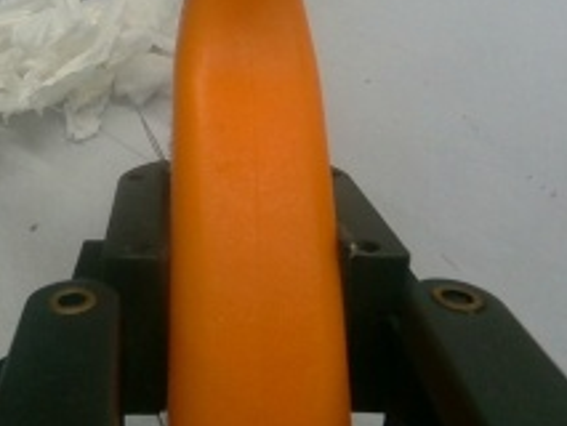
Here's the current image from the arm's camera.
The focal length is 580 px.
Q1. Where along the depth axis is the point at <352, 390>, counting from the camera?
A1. ~3.3 inches

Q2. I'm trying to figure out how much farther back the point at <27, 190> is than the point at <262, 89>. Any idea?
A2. ~4.5 inches

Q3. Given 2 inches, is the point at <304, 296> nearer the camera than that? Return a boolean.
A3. false

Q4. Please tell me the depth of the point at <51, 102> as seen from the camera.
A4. ~8.3 inches

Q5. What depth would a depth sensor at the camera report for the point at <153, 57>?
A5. ~9.0 inches

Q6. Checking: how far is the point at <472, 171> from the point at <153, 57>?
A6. ~5.0 inches

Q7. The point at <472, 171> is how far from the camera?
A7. ~8.6 inches

